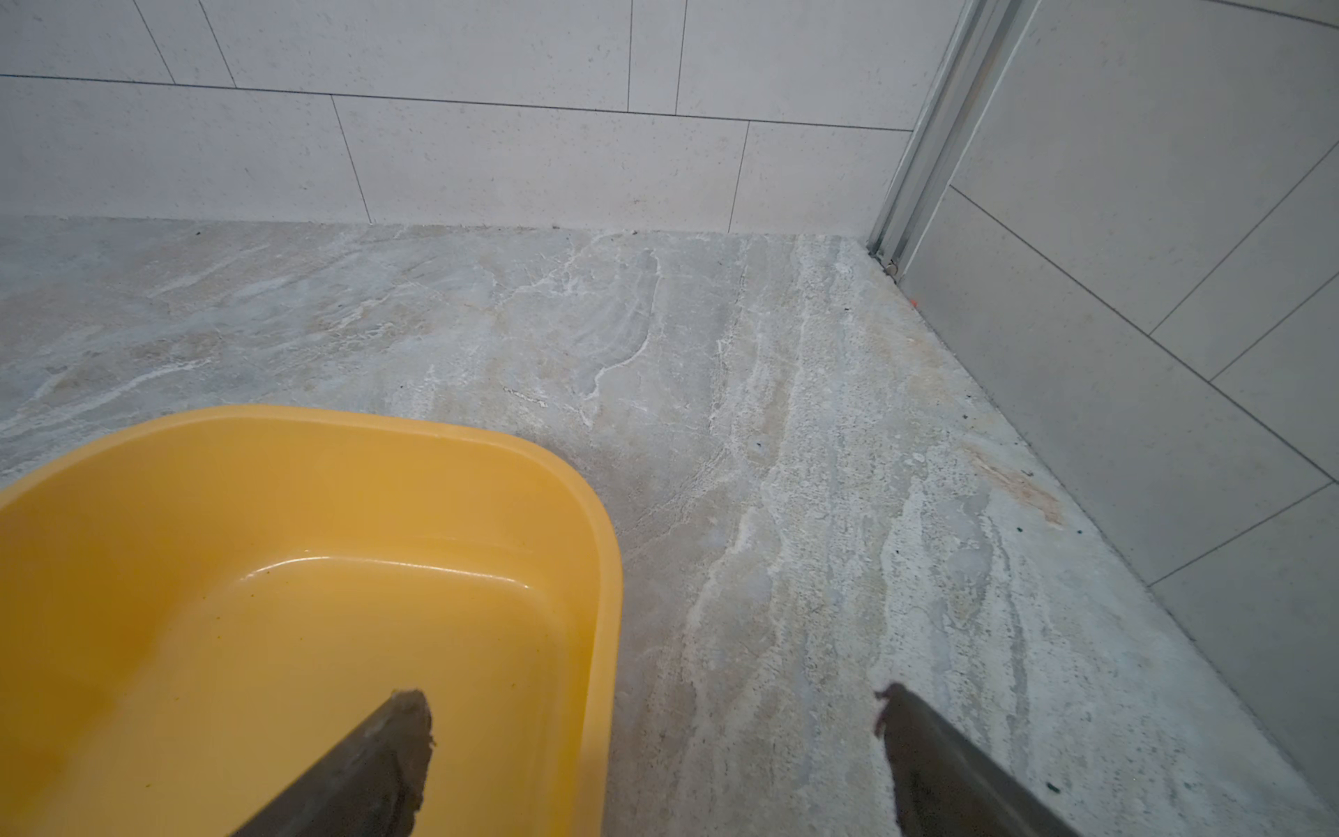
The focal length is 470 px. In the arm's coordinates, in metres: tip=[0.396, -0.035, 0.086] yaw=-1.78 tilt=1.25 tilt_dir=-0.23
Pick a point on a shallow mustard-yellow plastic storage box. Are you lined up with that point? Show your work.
Shallow mustard-yellow plastic storage box: at (258, 568)
Where the gripper would land if it went straight down: (635, 795)
Gap right in the image ≈ -0.147 m
Gap up in the image ≈ 0.062 m
Image right, in the arm's axes = (cos(yaw), sin(yaw)) = (cos(-1.78), sin(-1.78)) = (-0.208, -0.978)
Image up, in the arm's axes = (-sin(yaw), cos(yaw)) = (0.978, -0.208)
Move = gap right × image right + gap up × image up = -0.147 × (-0.208, -0.978) + 0.062 × (0.978, -0.208) = (0.091, 0.131) m
Target = tip + move = (0.396, -0.035) + (0.091, 0.131) = (0.487, 0.096) m
Distance to move = √(0.091² + 0.131²) = 0.160 m
Lined up (within 0.02 m)? 0.160 ≥ 0.02, so no
